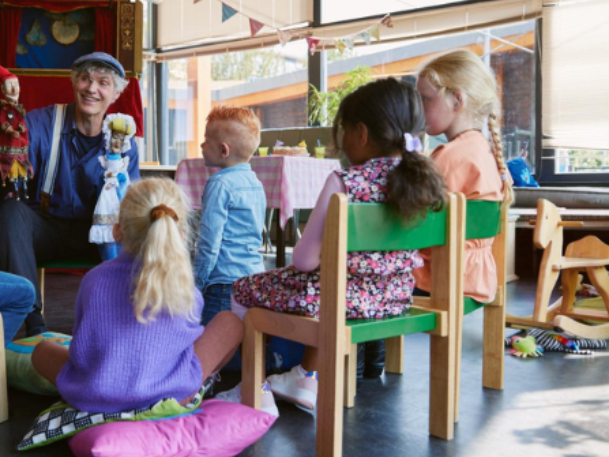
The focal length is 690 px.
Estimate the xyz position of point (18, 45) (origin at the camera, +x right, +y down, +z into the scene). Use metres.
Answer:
(-1.97, -1.26, 4.67)

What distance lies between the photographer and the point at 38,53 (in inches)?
189

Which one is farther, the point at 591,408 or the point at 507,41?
the point at 507,41

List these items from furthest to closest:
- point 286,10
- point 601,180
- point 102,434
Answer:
point 286,10, point 601,180, point 102,434

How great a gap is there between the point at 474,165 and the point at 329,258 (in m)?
0.88

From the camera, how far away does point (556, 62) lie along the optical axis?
5.98 metres

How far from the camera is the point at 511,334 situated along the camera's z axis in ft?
10.0

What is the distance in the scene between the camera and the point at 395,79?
1742 mm

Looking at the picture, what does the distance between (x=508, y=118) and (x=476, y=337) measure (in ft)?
13.2

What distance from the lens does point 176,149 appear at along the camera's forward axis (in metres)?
9.94

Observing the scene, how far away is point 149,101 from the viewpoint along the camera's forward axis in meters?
9.59

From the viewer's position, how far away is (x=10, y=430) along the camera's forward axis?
5.83 ft

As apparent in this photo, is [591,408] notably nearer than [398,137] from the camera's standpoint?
No

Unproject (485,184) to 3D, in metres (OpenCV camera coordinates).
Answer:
(0.57, -0.14, 2.21)

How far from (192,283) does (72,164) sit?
126 cm

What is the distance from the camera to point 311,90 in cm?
793

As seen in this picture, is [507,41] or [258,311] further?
[507,41]

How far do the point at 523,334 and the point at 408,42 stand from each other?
4.68m

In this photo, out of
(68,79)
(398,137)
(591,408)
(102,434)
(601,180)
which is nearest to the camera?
(102,434)

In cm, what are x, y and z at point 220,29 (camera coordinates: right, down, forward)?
(-106, -250, 864)

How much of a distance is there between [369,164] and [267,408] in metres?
0.71

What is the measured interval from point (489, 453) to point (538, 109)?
198 inches

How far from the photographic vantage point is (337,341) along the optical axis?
4.94 ft
